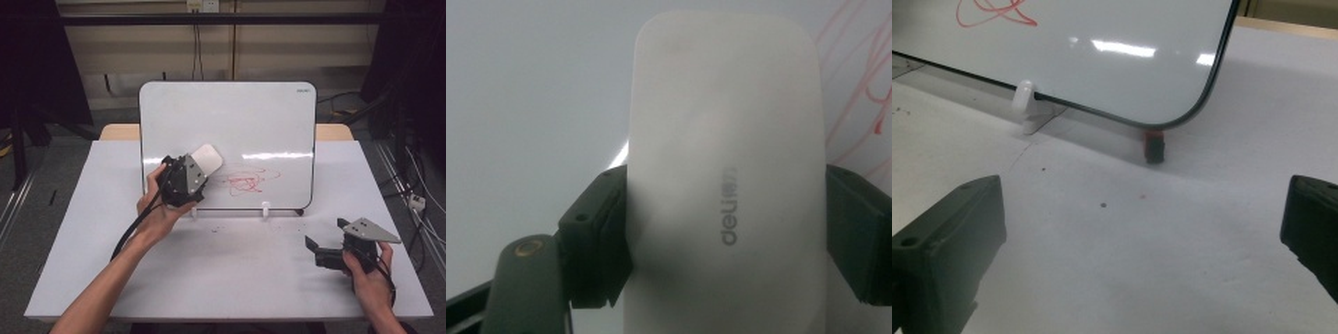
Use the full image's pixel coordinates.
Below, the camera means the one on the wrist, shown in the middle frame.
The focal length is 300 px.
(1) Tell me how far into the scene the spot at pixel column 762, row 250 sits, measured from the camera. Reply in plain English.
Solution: 8.5 cm from the camera.
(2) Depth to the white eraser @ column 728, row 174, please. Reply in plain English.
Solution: Its depth is about 8.9 cm.
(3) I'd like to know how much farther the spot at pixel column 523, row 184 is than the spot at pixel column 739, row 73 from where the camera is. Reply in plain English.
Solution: It's 3.1 cm deeper.
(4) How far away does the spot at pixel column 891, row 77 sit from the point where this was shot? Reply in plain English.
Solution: I'd say 12.1 cm.
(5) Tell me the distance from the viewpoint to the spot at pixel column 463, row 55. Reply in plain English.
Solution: The depth is 13.3 cm.
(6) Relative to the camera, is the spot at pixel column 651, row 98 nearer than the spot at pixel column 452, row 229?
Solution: yes
